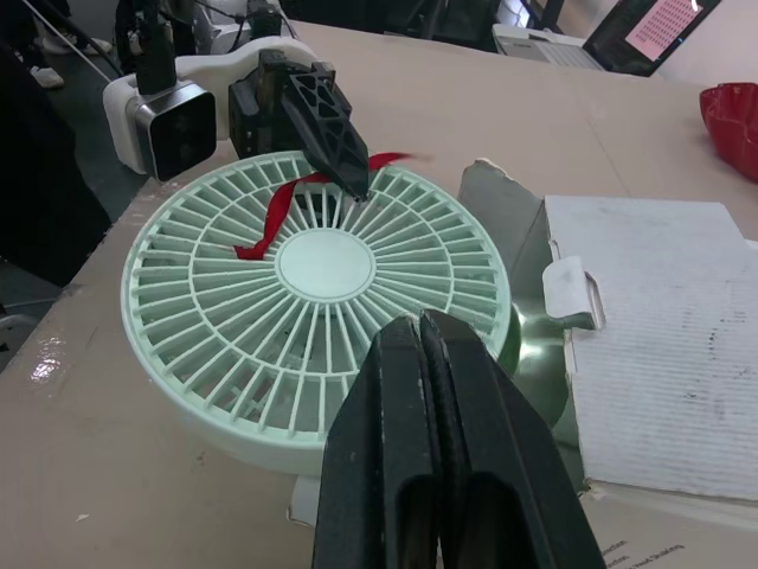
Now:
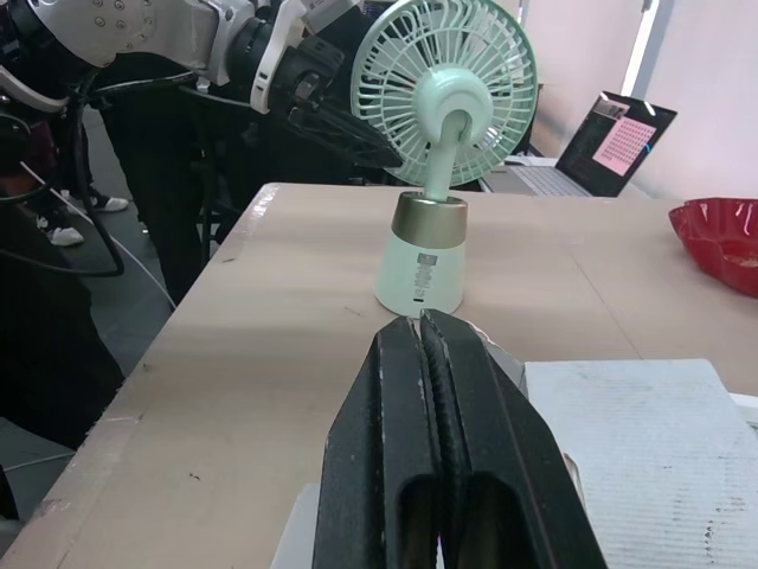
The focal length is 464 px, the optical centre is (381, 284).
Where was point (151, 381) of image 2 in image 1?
[156, 200]
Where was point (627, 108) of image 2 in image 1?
out of view
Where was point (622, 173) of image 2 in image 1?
[654, 58]
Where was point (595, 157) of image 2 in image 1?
[628, 38]
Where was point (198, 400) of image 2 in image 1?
hidden
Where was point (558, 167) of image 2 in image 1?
[585, 48]
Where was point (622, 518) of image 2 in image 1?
[633, 320]
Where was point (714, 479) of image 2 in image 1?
[722, 299]
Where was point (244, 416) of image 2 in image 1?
hidden
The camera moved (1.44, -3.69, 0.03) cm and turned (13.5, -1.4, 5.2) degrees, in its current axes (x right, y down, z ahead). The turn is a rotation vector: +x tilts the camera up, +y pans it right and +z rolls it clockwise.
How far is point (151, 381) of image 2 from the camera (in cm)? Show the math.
In image 1: (156, 200)
Lens distortion: small
Without the rotation = (156, 200) rotated by (-13.5, 1.4, -5.2) degrees = (170, 330)
Parallax in y = 330 − 381 = -51 px
Pixels from centre = 330 − 284 = 46 px
Depth = (focal length × move down − pixels from centre × move ahead) ÷ parallax = (464 × (-3.69) − 46 × 0.03) ÷ (-51) = (-1712.16 − 1.38) ÷ (-51) = -1713.54 ÷ (-51) = 33.6 cm
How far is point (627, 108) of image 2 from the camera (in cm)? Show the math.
In image 1: out of view, so can't triangulate
Depth ≈ 93.6 cm
